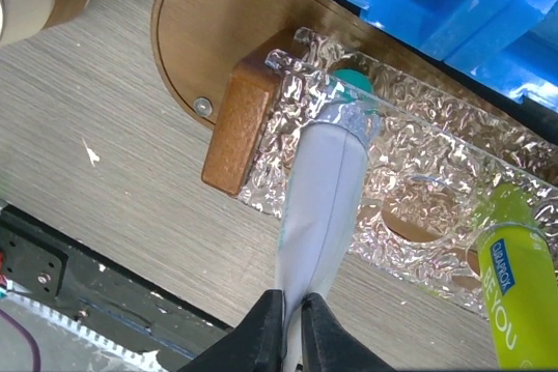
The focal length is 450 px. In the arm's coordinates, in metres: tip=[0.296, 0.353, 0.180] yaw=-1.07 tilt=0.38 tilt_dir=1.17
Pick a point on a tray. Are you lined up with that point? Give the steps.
Tray: at (197, 30)
Where the gripper would land: (354, 130)
Gap right in the image: about -0.087 m
Gap up in the image: about 0.059 m
Image right, in the arm's axes = (cos(yaw), sin(yaw)) = (cos(-1.07), sin(-1.07)) = (0.480, -0.877)
Image up, in the arm's axes = (-sin(yaw), cos(yaw)) = (0.877, 0.480)
Move = gap right * image right + gap up * image up = -0.087 * (0.480, -0.877) + 0.059 * (0.877, 0.480) = (0.010, 0.105) m
Target = tip + move = (0.296, 0.353) + (0.010, 0.105) = (0.306, 0.458) m
Distance to move = sqrt(0.010^2 + 0.105^2) = 0.105 m
Lined up (within 0.02 m)? 0.105 >= 0.02, so no
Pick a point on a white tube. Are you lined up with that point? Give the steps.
White tube: at (326, 195)
Where the gripper would land: (354, 130)
Gap right in the image: about 0.007 m, ignoring height (the point only appears left of the landing spot because of the viewpoint)
Gap up in the image: about 0.025 m, ignoring height (the point only appears below the landing spot because of the viewpoint)
Image right, in the arm's axes = (cos(yaw), sin(yaw)) = (cos(-1.07), sin(-1.07)) = (0.480, -0.877)
Image up, in the arm's axes = (-sin(yaw), cos(yaw)) = (0.877, 0.480)
Move = gap right * image right + gap up * image up = 0.007 * (0.480, -0.877) + 0.025 * (0.877, 0.480) = (0.025, 0.006) m
Target = tip + move = (0.296, 0.353) + (0.025, 0.006) = (0.321, 0.359) m
Distance to move = sqrt(0.025^2 + 0.006^2) = 0.026 m
Lined up (within 0.02 m)? 0.026 >= 0.02, so no
